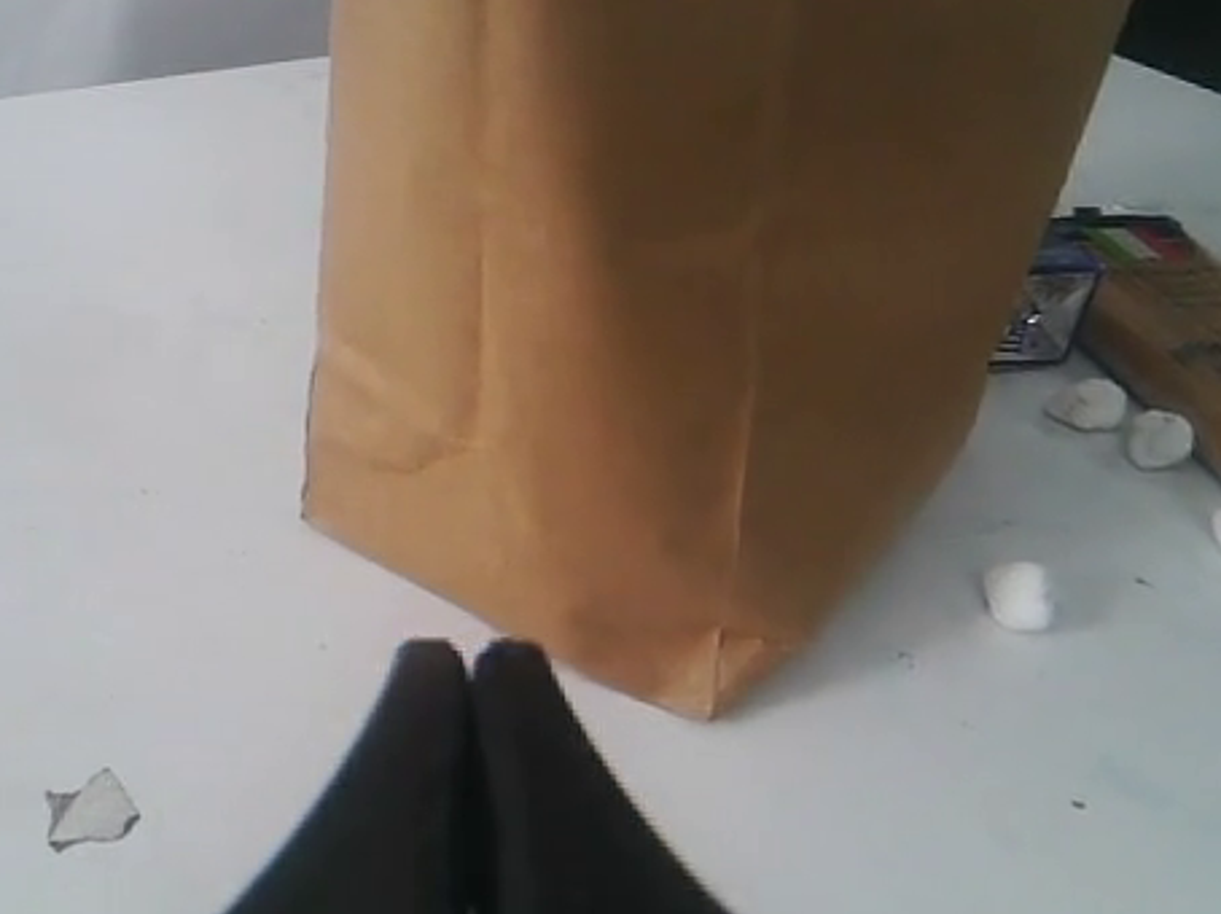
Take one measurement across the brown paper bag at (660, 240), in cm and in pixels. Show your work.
Real size: about 19.3 cm
Edge pixels: (330, 221), (1025, 262)
Size in the image = sqrt((1025 - 330)^2 + (262 - 221)^2) = 696 px
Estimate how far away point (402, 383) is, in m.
0.348
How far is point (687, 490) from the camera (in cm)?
32.5
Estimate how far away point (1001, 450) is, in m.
0.476
